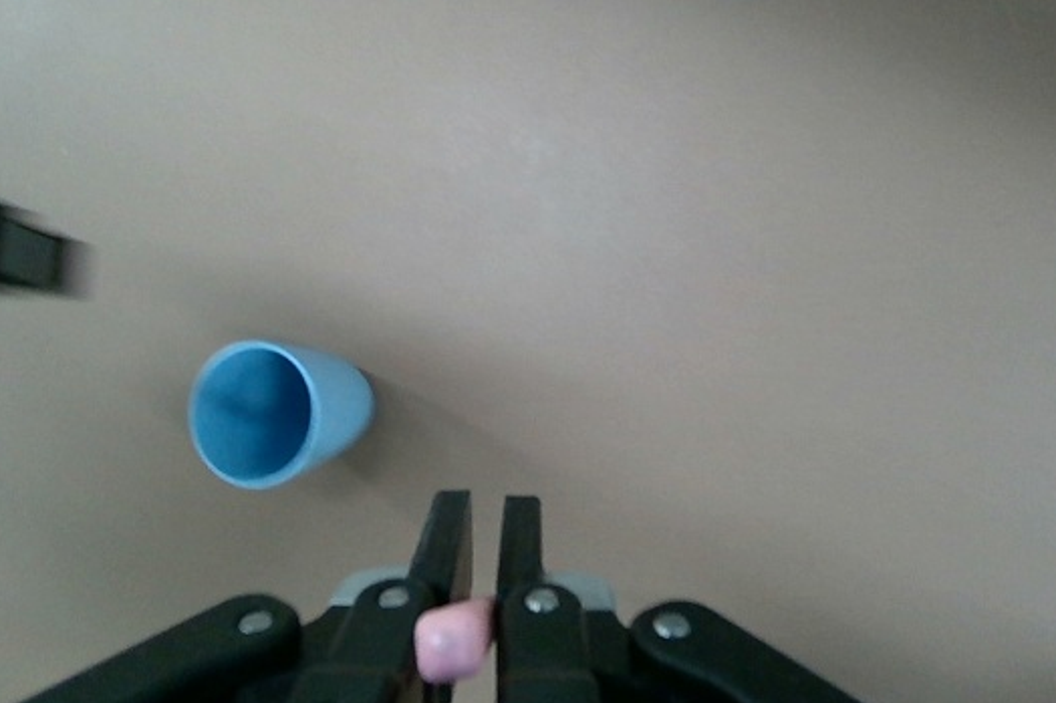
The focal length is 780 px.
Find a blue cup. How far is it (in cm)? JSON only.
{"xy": [277, 407], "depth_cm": 51.9}
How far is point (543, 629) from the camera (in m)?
0.110
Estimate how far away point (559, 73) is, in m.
0.520
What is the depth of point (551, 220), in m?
0.511
